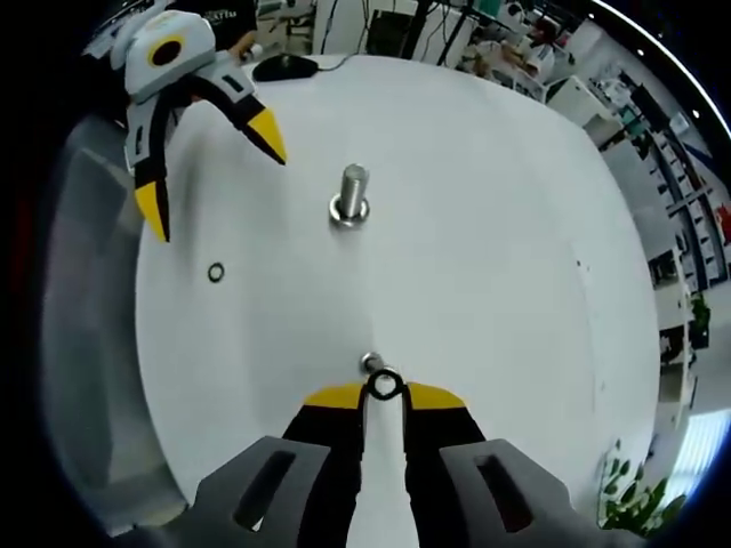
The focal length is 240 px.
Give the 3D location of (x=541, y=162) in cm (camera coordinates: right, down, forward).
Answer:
(30.8, -21.4, 33.0)

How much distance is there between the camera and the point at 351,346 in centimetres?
19.4

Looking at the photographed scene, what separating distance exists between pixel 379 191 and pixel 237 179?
15.5cm

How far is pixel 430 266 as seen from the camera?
0.226 m

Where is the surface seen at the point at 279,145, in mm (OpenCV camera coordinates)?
(-73, -102, 155)

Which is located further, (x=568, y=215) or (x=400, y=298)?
(x=568, y=215)

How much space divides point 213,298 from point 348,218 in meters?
0.142

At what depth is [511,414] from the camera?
0.661 feet

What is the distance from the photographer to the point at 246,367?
0.565 ft

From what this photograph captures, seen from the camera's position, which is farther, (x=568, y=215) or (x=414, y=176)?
(x=568, y=215)

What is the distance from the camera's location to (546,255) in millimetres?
266

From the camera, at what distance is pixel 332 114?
10.22 inches

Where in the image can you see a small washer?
[385,385]

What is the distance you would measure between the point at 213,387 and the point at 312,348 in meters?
0.101

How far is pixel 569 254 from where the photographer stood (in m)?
0.280

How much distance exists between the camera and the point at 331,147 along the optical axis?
0.243m

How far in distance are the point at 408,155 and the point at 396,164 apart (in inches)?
0.94

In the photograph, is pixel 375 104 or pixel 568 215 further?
pixel 568 215
